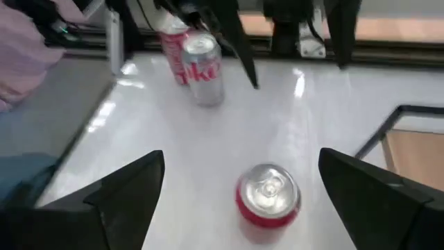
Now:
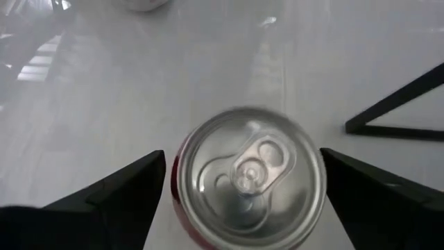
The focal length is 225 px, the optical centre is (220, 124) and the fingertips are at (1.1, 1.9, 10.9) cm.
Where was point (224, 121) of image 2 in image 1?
[256, 170]
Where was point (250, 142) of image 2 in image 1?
[268, 178]
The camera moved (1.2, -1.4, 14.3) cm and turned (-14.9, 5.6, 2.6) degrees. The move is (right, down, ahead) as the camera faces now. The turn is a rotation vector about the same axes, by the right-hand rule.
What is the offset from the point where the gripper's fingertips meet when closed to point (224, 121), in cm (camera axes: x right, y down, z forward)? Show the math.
Match in image 1: (256, 170)
Lens distortion: small, but the shift is too small to rely on once the turn is undone
Estimated depth ≈ 9.3 cm
Right of the camera = (x - centre x) * depth / focal length = (224 - 220) * 9.3 / 225 = 0.2 cm
Down from the camera = (y - centre y) * depth / focal length = (121 - 124) * 9.3 / 225 = -0.1 cm
From the fingertips = (right, down, depth) - fingertips = (0.2, -0.1, 9.3) - (1.1, 1.9, 10.9) = (-0.9, -2.0, -1.6) cm
If I closed now, would that point be between the fingertips? no
